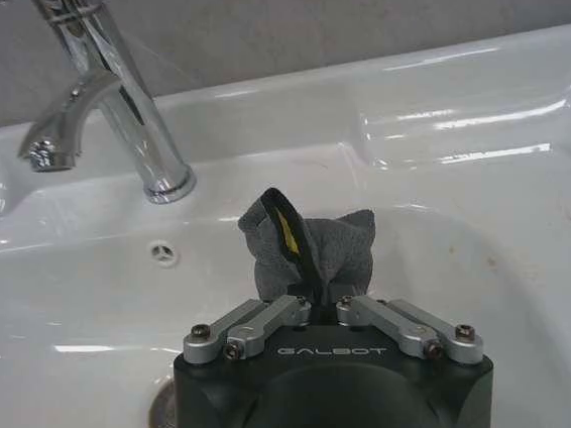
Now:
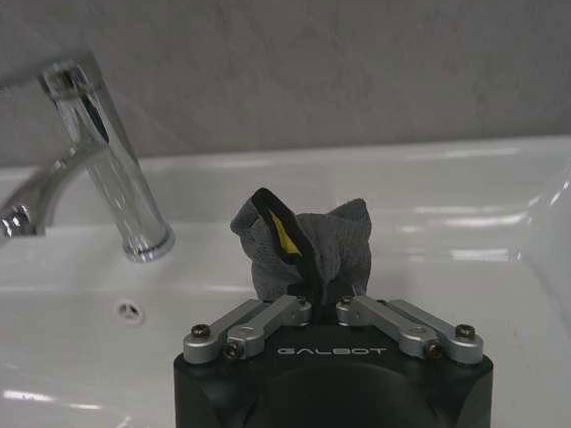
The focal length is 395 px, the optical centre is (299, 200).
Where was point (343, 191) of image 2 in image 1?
[367, 105]
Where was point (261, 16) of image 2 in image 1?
out of view
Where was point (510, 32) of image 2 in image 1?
out of view
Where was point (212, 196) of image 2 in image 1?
[230, 128]
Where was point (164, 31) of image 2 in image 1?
out of view
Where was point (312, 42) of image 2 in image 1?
out of view
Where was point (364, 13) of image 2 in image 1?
out of view
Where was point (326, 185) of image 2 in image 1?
[348, 101]
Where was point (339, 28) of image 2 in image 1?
out of view
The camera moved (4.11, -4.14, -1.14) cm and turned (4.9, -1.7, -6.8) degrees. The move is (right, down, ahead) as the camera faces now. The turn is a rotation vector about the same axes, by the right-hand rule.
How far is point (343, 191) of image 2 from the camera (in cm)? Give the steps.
In image 1: (367, 105)
Lens distortion: small
With the camera's turn undone = (367, 105) rotated by (-4.9, 1.7, 6.8) degrees = (387, 149)
Shift in x = 387 - 343 = 44 px
Pixels from centre = 387 - 299 = 88 px
Depth = (focal length × move right - pixels from centre × move ahead) / shift = (395 × 4.11 - 88 × (-1.14)) / 44 = (1623.45 - (-100.32)) / 44 = 1723.77 / 44 = 39.2 cm
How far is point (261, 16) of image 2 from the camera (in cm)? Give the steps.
In image 1: out of view, so can't triangulate
Depth by eye ≈ 34.6 cm
